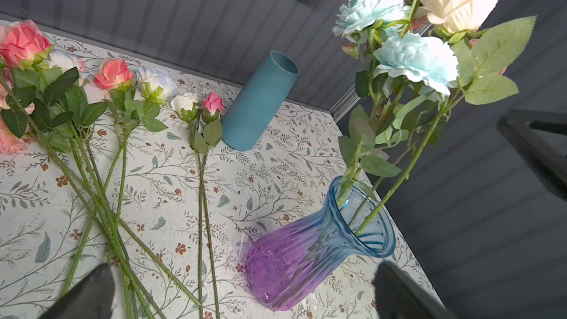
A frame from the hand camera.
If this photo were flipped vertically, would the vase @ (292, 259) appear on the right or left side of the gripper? Right.
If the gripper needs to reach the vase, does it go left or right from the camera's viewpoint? Right.
